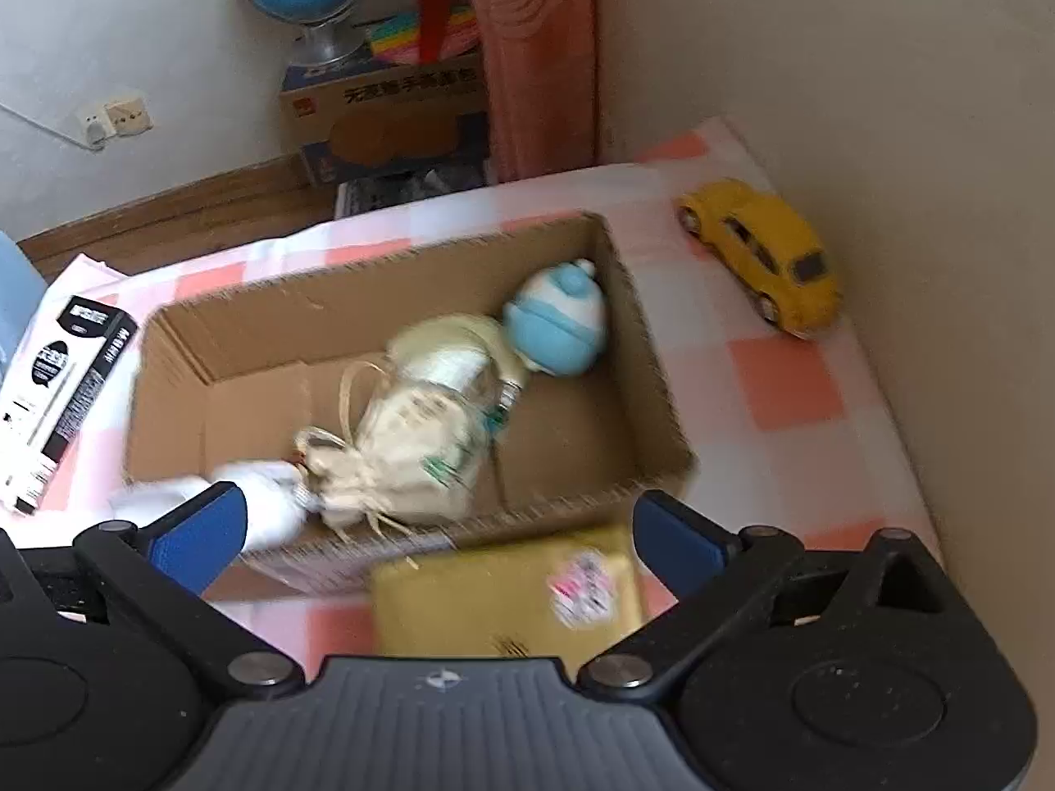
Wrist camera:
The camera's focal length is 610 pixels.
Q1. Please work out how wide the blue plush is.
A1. The estimated width of the blue plush is 4.6 cm.

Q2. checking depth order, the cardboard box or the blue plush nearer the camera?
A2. Looking at the cardboard box and the blue plush, the camera sits closer to the cardboard box.

